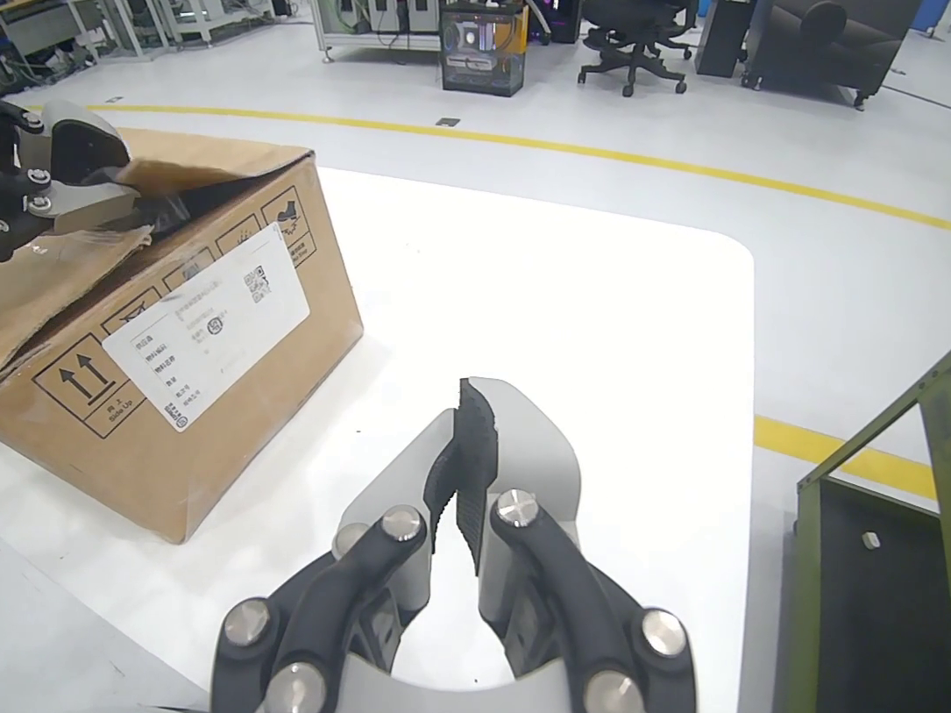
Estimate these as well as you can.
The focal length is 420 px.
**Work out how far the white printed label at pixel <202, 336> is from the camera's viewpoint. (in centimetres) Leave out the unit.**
25.5

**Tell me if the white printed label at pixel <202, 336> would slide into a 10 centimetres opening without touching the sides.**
Yep

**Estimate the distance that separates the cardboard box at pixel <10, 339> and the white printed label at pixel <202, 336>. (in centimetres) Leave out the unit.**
8.9

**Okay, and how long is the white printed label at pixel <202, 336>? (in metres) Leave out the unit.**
0.127

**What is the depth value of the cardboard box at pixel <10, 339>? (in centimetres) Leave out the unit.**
18.0

